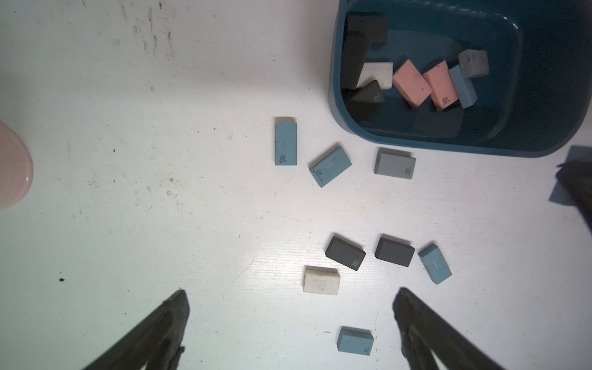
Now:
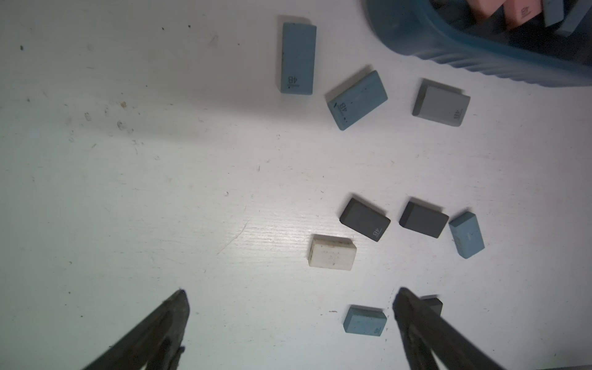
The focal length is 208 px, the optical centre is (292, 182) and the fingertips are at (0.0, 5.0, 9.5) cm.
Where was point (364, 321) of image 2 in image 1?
[354, 341]
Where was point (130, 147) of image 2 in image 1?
[174, 207]
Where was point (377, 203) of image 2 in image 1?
[354, 240]
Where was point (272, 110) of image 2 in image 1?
[269, 177]
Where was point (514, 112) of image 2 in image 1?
[457, 165]
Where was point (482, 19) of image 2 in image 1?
[415, 106]
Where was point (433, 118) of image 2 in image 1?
[390, 174]
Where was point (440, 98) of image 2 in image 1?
[392, 160]
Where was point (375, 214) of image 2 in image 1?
[353, 248]
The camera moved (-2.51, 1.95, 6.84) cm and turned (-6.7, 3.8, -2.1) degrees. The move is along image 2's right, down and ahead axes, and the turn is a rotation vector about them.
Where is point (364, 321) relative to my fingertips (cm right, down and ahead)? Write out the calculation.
Match in image 1: (354, 341)
Lens distortion: small
With the camera's turn undone = (354, 341) rotated by (6.7, -3.8, 2.1) degrees = (330, 305)
Shift in x = 330 − 364 = -34 px
Pixels from centre = 330 − 292 = 38 px
Depth = (focal length × move right − pixels from centre × move ahead) / shift = (208 × (-2.51) − 38 × 6.84) / (-34) = (-522.08 − 259.92) / (-34) = -782 / (-34) = 23.0 cm
Right of the camera ≈ 8.0 cm
Down from the camera ≈ 14.5 cm
From the fingertips = (right, down, depth) − fingertips = (8.0, 14.5, 23.0) − (0.0, 5.0, 9.5) = (8.0, 9.5, 13.5) cm
Would closing now pinch that exact spot? no
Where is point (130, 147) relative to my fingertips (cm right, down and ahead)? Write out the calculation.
Match in image 1: (174, 207)
Lens distortion: small, but non-square pixels can throw off triangulation
Estimated depth ≈ 16.5 cm
Right of the camera ≈ -12.9 cm
Down from the camera ≈ -2.6 cm
From the fingertips = (right, down, depth) − fingertips = (-12.9, -2.6, 16.5) − (0.0, 5.0, 9.5) = (-12.9, -7.6, 7.0) cm
Would closing now pinch that exact spot? no
